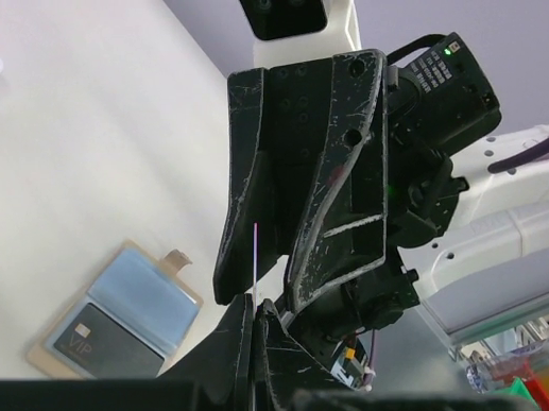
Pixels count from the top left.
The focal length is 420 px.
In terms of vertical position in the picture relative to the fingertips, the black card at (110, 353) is further down.
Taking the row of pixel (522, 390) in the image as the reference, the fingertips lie above it.
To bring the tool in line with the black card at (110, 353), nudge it left.
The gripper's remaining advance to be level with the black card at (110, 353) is 3.1 in.
